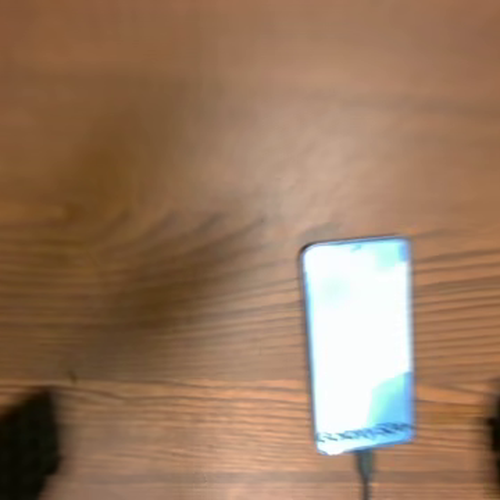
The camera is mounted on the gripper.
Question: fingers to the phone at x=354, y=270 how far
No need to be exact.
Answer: 9 inches

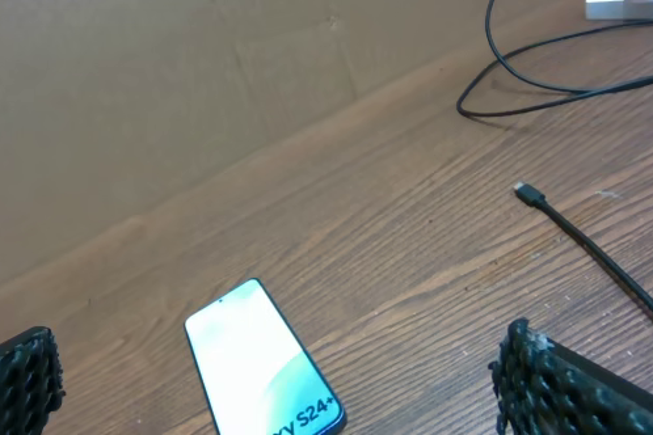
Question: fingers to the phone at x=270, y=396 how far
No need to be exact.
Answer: 8 inches

